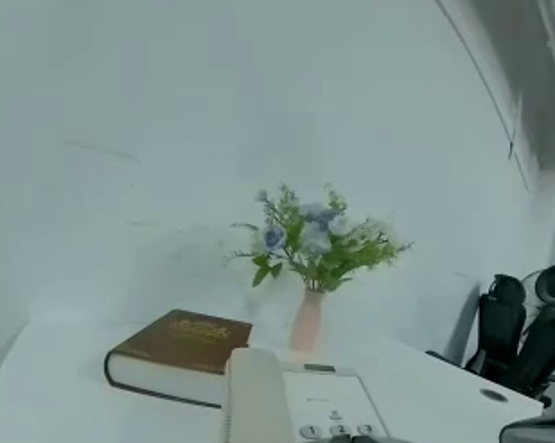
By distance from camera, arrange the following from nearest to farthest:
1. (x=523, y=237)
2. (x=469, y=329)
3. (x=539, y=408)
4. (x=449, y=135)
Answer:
(x=539, y=408), (x=449, y=135), (x=469, y=329), (x=523, y=237)

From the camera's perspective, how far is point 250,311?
627 mm

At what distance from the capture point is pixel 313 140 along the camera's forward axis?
70.3 centimetres

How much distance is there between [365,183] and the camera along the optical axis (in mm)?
808

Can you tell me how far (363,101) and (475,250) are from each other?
115.4cm

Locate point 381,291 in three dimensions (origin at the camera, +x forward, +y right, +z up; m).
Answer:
(0.883, 0.362, -0.237)

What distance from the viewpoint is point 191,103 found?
0.55 metres

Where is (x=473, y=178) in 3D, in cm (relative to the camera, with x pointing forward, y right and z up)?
(123.6, 99.9, 28.7)

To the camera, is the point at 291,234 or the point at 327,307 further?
the point at 327,307

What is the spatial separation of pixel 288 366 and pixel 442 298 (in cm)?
122.2

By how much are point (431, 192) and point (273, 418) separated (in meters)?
1.09

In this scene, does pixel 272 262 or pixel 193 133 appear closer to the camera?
pixel 272 262

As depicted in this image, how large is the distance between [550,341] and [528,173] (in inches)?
81.17

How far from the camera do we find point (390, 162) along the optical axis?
0.86 m

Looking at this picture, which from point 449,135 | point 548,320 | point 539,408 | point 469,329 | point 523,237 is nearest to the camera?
point 539,408

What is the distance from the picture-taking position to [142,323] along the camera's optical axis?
50.3 cm

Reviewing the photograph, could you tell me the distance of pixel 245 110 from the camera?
1.995 feet

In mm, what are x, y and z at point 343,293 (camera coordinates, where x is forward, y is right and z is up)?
(785, 197, -213)

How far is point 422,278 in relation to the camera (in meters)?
1.03

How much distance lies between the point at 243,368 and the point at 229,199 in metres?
0.42

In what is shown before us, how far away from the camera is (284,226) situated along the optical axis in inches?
18.85

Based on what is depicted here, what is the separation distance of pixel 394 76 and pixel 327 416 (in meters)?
0.99

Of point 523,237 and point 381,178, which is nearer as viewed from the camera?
point 381,178
